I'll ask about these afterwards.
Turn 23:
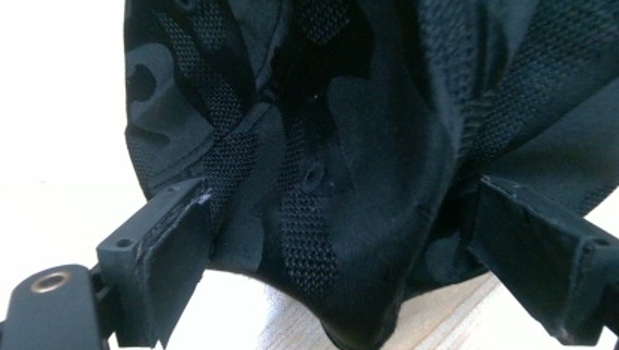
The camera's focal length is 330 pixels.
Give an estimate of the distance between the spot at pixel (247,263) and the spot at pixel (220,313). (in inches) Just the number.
2.0

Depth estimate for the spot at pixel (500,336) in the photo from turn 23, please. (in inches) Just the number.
5.0

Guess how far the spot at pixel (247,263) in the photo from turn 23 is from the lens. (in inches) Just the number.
4.1

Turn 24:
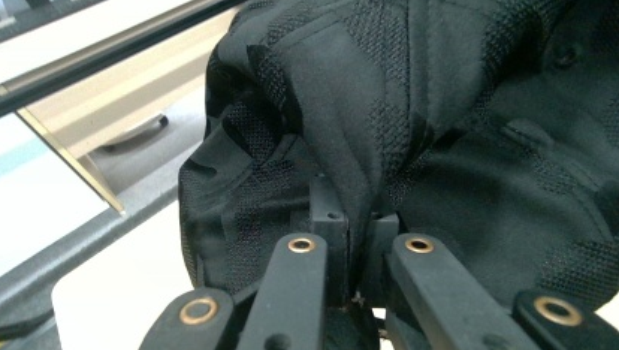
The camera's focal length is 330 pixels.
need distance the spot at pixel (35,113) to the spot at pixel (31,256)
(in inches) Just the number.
27.2

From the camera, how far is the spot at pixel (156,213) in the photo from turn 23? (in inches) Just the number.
3.0

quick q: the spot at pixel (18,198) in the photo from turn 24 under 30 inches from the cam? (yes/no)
No

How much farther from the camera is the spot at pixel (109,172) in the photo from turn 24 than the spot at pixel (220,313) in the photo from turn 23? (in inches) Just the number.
63.1

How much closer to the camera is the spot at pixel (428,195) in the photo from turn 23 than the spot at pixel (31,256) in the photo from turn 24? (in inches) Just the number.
52.1

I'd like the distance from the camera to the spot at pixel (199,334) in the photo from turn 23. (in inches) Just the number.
5.4

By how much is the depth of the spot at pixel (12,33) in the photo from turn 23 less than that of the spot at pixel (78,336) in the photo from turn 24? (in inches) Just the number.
9.3

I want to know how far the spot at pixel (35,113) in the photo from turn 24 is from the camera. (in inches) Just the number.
43.9

